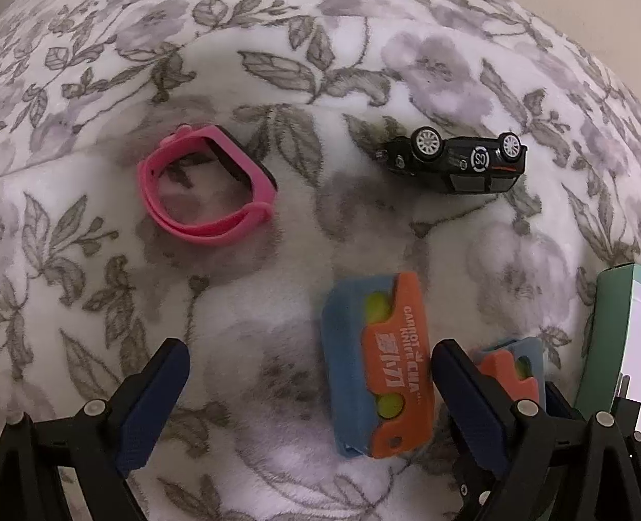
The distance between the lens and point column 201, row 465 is 11.3cm.
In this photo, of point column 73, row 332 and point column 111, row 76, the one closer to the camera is point column 73, row 332.
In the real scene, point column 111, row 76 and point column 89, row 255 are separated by 12.5cm, point to point.
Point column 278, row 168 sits 14.0cm from the camera.
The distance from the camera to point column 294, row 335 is 12.8cm.
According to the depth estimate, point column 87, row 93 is 14.6cm from the camera.
